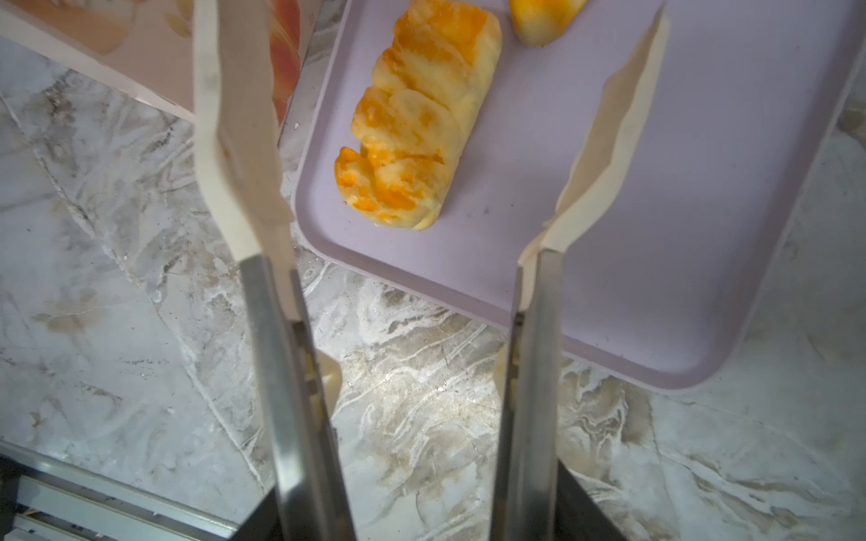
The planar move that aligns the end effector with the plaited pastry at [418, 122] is 0 centimeters left and 8 centimeters up.
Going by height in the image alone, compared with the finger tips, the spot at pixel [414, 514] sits lower.
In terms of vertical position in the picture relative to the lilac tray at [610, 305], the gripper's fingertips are further down.
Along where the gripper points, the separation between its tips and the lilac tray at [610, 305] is 9 centimeters.
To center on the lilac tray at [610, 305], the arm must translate right.
